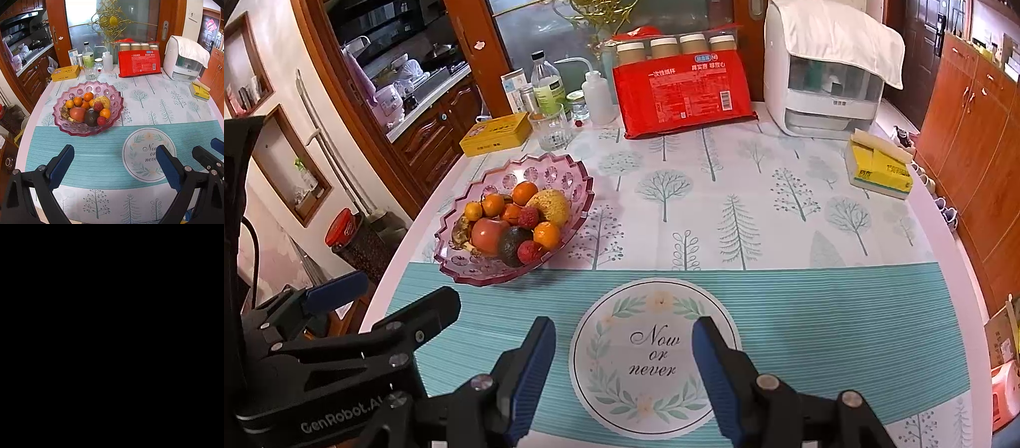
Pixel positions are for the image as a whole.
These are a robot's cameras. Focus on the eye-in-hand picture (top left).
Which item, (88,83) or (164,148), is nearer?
(164,148)

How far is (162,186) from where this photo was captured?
254mm

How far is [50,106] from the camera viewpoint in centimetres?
48.4

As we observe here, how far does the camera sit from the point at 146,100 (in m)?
0.488

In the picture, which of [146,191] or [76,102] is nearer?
[146,191]

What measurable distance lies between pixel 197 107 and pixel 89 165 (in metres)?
0.619

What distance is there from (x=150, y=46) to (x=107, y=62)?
29.4 centimetres

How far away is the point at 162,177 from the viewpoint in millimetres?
274

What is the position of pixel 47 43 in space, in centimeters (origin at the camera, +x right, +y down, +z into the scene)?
(-126.3, -135.5, 146.9)

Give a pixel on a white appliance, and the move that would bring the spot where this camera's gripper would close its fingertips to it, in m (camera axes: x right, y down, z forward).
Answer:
[184, 60], offset (0.432, -0.360, 0.349)

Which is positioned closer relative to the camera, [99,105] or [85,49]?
[99,105]

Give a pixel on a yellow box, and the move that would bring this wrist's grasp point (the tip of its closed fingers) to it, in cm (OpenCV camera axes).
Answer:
(199,91), offset (52.5, -17.2, 34.0)

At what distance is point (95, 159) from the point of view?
0.326 meters

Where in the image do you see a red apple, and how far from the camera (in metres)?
(77, 114), 0.373 metres

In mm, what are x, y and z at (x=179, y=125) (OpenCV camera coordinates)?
(294, 54, 397)

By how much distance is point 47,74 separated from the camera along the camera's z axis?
4.981 ft

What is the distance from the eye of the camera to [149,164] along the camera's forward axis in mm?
308

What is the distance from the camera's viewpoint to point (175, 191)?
9.19 inches

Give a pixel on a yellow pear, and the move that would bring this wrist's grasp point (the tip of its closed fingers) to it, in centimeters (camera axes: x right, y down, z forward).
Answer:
(103, 101), offset (-3.2, -7.8, 26.6)

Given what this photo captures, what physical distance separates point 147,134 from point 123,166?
0.490ft

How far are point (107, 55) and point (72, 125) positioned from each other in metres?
0.459

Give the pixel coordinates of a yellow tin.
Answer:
[65,73]

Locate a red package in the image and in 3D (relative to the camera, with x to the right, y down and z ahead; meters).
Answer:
(138, 64), at (0.151, -0.278, 0.555)
